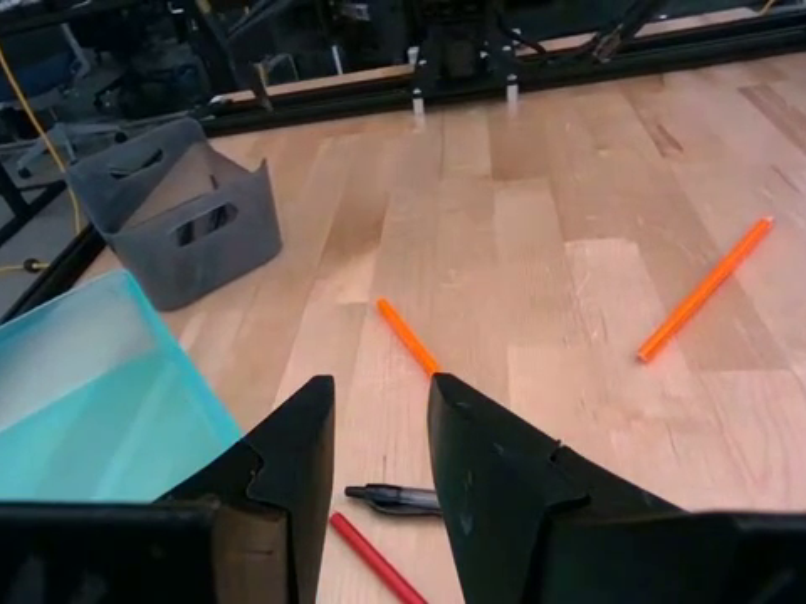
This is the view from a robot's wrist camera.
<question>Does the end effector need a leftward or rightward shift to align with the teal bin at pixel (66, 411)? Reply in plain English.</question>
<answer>Relative to the end effector, the teal bin at pixel (66, 411) falls on the left.</answer>
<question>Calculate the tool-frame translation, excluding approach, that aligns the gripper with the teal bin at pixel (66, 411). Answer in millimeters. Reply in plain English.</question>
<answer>Aligning the claw with the teal bin at pixel (66, 411) in the gripper's frame takes 199 mm left and 142 mm down.</answer>
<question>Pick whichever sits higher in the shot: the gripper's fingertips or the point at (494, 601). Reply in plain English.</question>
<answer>The gripper's fingertips are higher in the shot.</answer>
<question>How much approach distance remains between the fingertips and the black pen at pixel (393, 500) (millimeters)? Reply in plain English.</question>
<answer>Depth-wise, along the approach, the black pen at pixel (393, 500) lies in front of the fingers by 122 mm.</answer>
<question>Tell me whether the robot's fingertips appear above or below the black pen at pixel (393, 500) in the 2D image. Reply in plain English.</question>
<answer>The robot's fingertips appear above the black pen at pixel (393, 500) in the 2D image.</answer>
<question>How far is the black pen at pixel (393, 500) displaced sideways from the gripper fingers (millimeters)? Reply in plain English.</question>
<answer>The lateral shift required before the jaws line up with the black pen at pixel (393, 500) is 19 mm right.</answer>
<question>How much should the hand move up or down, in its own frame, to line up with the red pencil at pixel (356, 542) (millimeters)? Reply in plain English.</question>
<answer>The TCP, moving up or down in the gripper frame to center on the red pencil at pixel (356, 542), needs to go 137 mm down.</answer>
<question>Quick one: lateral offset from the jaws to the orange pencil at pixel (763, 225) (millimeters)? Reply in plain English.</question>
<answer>Centering the tool tip on the orange pencil at pixel (763, 225) calls for a sideways translation of 277 mm right.</answer>
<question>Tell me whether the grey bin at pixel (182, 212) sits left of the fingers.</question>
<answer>yes</answer>
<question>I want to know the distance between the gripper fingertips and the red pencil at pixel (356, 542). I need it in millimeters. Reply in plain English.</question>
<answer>The red pencil at pixel (356, 542) sits 174 mm from the gripper's fingertips.</answer>
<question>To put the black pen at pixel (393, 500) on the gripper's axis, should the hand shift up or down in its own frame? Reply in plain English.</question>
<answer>For pointing at the black pen at pixel (393, 500), the required vertical shift in the gripper's own frame is down.</answer>
